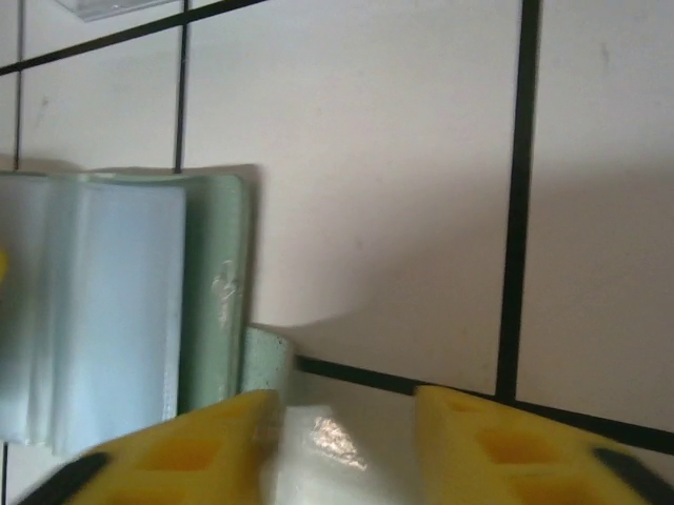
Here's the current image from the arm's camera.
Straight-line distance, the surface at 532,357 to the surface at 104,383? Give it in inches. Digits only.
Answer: 5
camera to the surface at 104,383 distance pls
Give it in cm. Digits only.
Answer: 13
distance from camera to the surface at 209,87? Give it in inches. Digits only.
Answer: 5
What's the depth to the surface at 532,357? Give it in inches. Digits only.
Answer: 3
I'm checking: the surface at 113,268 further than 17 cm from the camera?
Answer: No.
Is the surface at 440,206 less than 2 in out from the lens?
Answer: No.
